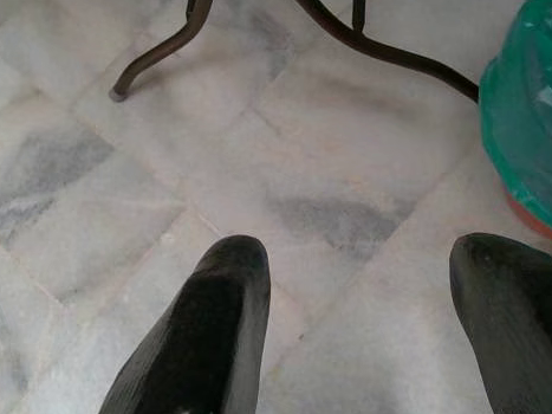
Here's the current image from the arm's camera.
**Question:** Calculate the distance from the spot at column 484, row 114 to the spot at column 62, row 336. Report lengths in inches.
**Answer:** They're about 26.5 inches apart.

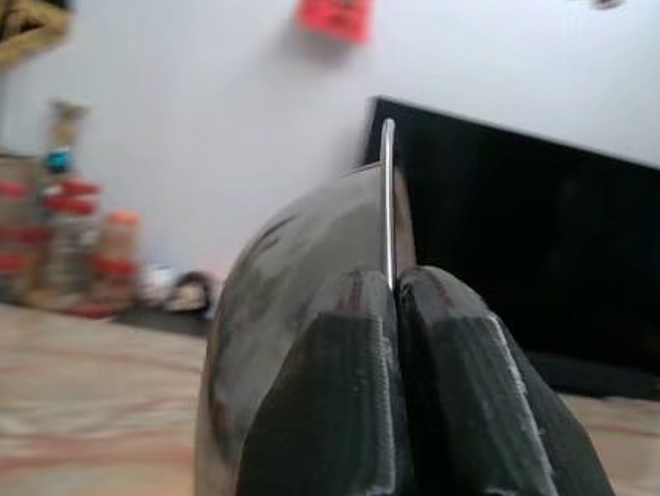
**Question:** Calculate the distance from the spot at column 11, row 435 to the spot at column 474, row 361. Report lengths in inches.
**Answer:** They're about 22.1 inches apart.

